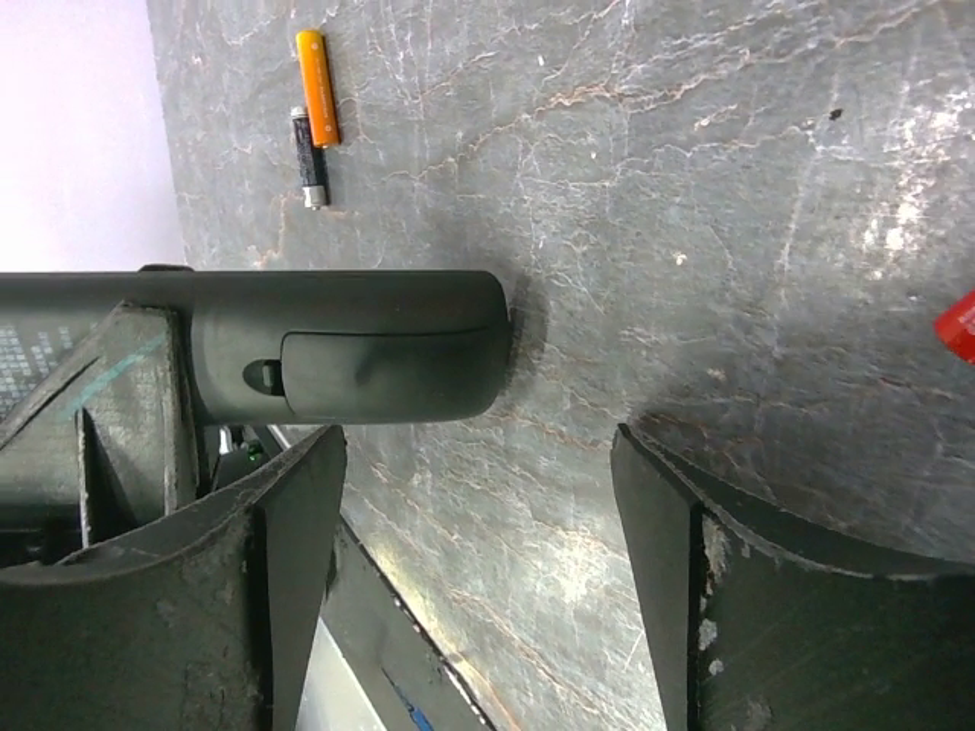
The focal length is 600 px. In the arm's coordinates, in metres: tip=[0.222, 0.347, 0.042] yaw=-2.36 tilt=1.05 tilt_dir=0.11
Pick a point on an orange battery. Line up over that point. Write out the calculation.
Orange battery: pixel (310, 41)
Where the gripper would land: (569, 409)
Offset right in the picture ~ -0.137 m
Offset up in the picture ~ 0.113 m
Picture right, in the arm's axes = (cos(yaw), sin(yaw)) = (cos(-2.36), sin(-2.36)) = (-0.710, -0.704)
Picture up, in the arm's axes = (-sin(yaw), cos(yaw)) = (0.704, -0.710)
Move = offset right * picture right + offset up * picture up = -0.137 * (-0.710, -0.704) + 0.113 * (0.704, -0.710) = (0.177, 0.016) m
New position = tip + move = (0.222, 0.347) + (0.177, 0.016) = (0.399, 0.363) m
Distance to move = sqrt(0.177**2 + 0.016**2) = 0.178 m
Lined up before moving (within 0.02 m)? 0.178 >= 0.02, so no
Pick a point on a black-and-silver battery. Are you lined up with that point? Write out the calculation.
Black-and-silver battery: pixel (313, 171)
Where the gripper would land: (569, 409)
Offset right in the picture ~ -0.152 m
Offset up in the picture ~ 0.065 m
Picture right, in the arm's axes = (cos(yaw), sin(yaw)) = (cos(-2.36), sin(-2.36)) = (-0.710, -0.704)
Picture up, in the arm's axes = (-sin(yaw), cos(yaw)) = (0.704, -0.710)
Move = offset right * picture right + offset up * picture up = -0.152 * (-0.710, -0.704) + 0.065 * (0.704, -0.710) = (0.154, 0.061) m
New position = tip + move = (0.222, 0.347) + (0.154, 0.061) = (0.376, 0.408) m
Distance to move = sqrt(0.154**2 + 0.061**2) = 0.166 m
Lined up (within 0.02 m)? 0.166 >= 0.02, so no
